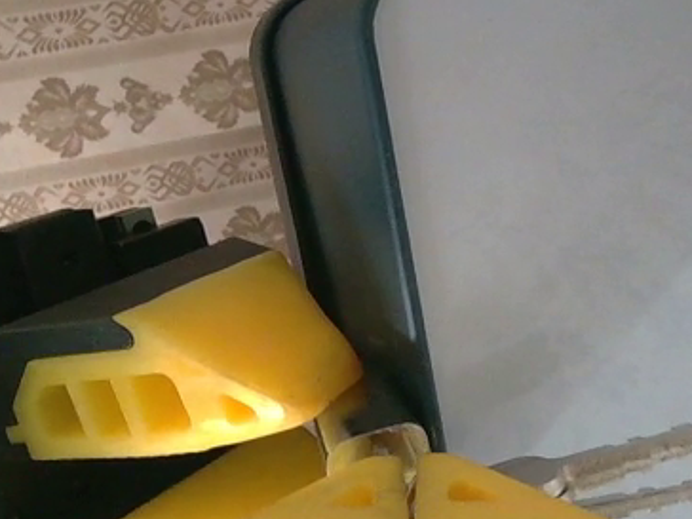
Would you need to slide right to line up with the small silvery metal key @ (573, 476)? yes
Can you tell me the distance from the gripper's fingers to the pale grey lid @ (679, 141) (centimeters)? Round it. 7
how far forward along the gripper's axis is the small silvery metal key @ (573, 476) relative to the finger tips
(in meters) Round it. 0.02
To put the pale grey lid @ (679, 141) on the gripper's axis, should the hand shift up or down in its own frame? up
